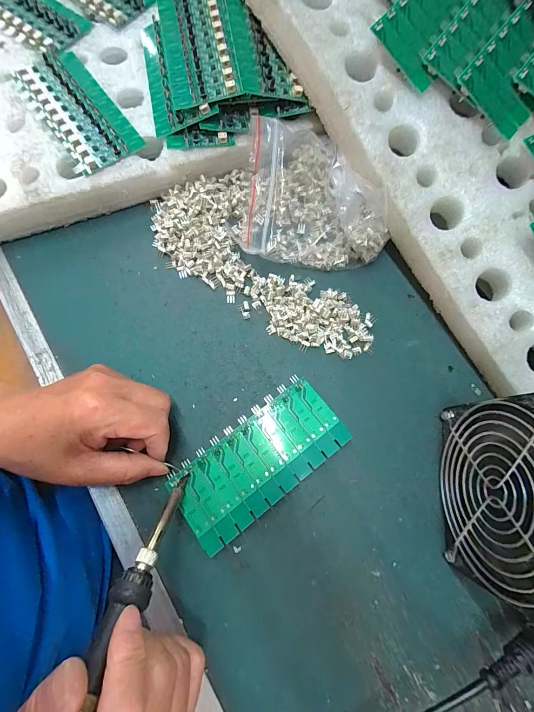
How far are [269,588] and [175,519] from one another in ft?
0.283

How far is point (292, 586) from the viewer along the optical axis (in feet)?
0.767

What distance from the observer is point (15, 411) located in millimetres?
201

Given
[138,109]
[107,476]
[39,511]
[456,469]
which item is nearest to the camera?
[107,476]

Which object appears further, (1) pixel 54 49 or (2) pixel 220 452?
(1) pixel 54 49

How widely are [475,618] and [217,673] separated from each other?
19.1 centimetres

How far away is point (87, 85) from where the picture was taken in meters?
0.300

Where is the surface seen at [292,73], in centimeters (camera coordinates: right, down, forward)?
(2.3, -25.7, 28.5)

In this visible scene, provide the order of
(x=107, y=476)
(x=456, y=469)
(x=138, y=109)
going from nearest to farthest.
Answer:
(x=107, y=476) < (x=456, y=469) < (x=138, y=109)

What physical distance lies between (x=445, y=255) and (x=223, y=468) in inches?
9.69

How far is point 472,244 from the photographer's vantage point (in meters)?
0.254

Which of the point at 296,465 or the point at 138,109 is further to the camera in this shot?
the point at 138,109

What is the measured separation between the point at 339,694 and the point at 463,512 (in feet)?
0.505

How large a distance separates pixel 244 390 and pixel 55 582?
0.217 metres

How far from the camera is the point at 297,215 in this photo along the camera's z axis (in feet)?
1.003

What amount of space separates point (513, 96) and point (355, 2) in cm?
15.1

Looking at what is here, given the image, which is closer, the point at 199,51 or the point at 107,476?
the point at 107,476

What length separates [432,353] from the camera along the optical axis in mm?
286

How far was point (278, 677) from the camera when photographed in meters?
0.219

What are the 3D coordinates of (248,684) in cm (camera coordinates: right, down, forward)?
(-1.3, 22.8, 21.7)

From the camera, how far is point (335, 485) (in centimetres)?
25.2

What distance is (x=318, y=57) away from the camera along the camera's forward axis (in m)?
0.255

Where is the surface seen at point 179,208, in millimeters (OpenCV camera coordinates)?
(-83, -139, 296)
